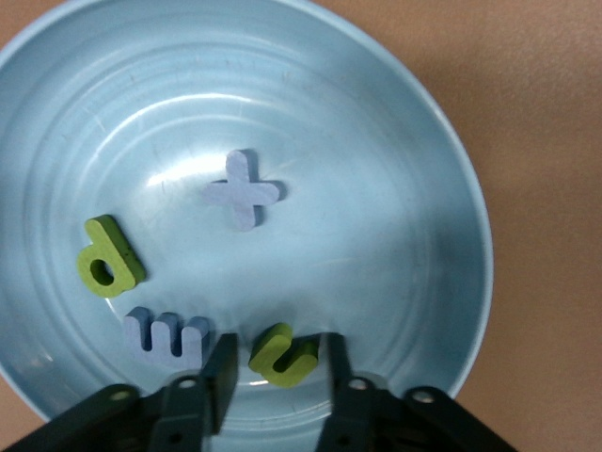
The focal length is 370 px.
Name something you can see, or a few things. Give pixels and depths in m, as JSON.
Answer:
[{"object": "blue plate", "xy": [404, 121], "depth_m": 0.116}]

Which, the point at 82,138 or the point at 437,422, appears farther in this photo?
the point at 82,138

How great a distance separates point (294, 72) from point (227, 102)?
0.027m

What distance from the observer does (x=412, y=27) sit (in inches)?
4.91

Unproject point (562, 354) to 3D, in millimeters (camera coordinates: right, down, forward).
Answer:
(110, 53, 153)

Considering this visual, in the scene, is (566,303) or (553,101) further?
(566,303)

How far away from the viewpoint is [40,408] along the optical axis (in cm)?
15.5

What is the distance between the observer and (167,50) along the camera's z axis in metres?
0.125

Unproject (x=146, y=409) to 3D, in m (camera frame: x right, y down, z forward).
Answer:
(-0.048, 0.055, 0.111)

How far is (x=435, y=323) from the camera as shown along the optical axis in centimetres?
13.9

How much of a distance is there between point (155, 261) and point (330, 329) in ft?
0.261

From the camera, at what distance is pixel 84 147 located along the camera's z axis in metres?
0.142

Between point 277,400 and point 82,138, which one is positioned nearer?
point 82,138

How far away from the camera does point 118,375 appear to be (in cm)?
17.0

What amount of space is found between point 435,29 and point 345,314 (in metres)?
0.111

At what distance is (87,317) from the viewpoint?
0.164 meters

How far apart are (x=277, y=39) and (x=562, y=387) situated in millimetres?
182

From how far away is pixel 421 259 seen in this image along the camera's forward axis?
0.138 meters
